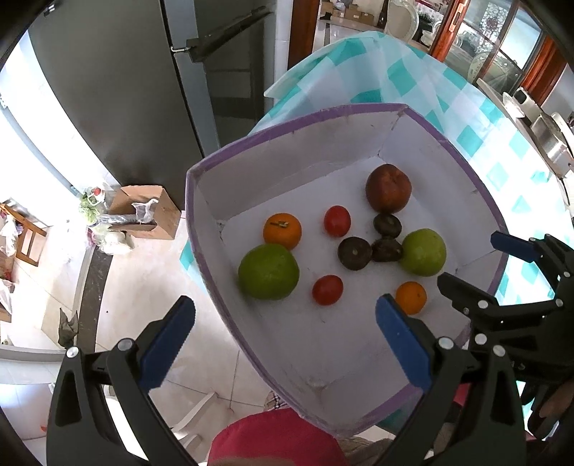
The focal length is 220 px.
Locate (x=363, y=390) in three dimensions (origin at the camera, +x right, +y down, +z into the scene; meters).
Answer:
(0.072, 0.144, 0.160)

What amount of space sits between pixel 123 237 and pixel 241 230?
1.006m

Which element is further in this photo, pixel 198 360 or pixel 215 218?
pixel 198 360

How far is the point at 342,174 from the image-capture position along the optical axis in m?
0.315

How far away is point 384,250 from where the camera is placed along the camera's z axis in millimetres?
244

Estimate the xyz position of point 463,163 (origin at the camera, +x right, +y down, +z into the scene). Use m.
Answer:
(0.236, -0.098, 0.211)

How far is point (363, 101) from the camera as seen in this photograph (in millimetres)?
258

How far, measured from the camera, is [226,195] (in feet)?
0.754

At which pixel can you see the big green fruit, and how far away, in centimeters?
(268,271), 20.2 centimeters

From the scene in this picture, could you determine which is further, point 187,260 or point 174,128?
point 174,128

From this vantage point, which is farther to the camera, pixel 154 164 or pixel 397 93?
pixel 154 164

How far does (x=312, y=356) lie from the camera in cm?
22.1

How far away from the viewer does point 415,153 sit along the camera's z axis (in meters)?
0.272

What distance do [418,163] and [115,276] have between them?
1.288 metres

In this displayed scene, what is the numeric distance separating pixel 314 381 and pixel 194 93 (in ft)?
1.913

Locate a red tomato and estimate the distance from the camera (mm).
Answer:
(327, 289), 226 mm

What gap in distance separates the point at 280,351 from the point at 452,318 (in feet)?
0.644

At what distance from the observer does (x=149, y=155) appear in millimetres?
636

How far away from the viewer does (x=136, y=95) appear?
39.1 cm
